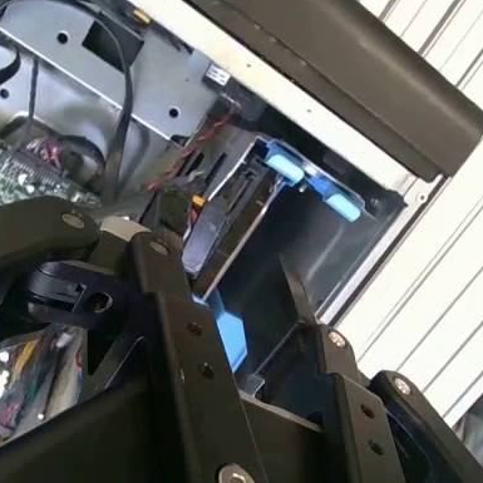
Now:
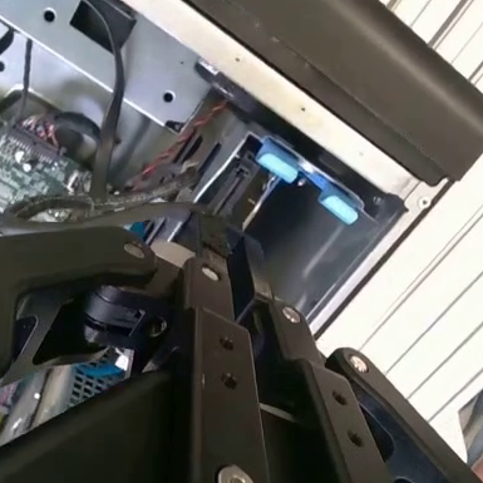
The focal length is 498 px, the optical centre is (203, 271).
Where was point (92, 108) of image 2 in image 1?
[93, 133]
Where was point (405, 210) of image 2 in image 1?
[405, 205]
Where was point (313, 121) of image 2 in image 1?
[318, 122]
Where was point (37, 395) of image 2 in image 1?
[40, 416]
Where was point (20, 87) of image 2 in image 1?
[25, 113]
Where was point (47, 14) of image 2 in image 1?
[60, 36]
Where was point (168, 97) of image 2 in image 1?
[174, 112]
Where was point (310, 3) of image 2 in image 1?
[313, 14]
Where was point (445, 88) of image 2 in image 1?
[435, 92]
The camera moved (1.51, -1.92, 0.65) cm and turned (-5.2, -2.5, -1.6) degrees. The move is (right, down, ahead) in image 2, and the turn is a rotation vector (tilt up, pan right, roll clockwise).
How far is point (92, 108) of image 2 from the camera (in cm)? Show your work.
Match in image 1: (93, 133)
Lens distortion: small
Without the rotation = (93, 133) rotated by (5.2, 2.5, 1.6) degrees = (117, 82)
Parallax in y = 82 − 108 = -26 px
Pixels from centre = 82 − 271 = -189 px
Depth = (focal length × move down − pixels from centre × move ahead) ÷ parallax = (498 × (-1.92) − (-189) × 0.65) ÷ (-26) = (-956.16 − (-122.85)) ÷ (-26) = -833.31 ÷ (-26) = 32.1 cm
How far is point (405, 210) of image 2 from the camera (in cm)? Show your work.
Match in image 1: (405, 205)
Lens distortion: small
Without the rotation = (405, 205) rotated by (5.2, 2.5, 1.6) degrees = (437, 163)
Parallax in y = 163 − 210 = -47 px
Pixels from centre = 163 − 271 = -108 px
Depth = (focal length × move down − pixels from centre × move ahead) ÷ parallax = (498 × (-1.92) − (-108) × 0.65) ÷ (-47) = (-956.16 − (-70.2)) ÷ (-47) = -885.96 ÷ (-47) = 18.9 cm
